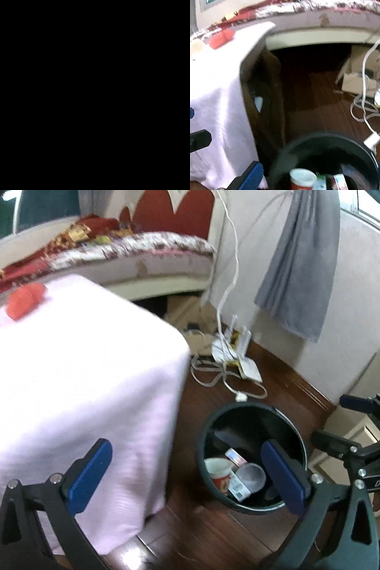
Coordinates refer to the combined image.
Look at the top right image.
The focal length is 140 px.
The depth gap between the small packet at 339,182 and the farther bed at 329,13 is 0.280 m.
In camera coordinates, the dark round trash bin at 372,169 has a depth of 0.222 m.
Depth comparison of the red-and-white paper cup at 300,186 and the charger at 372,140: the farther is the charger.
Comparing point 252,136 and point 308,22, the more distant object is point 308,22.
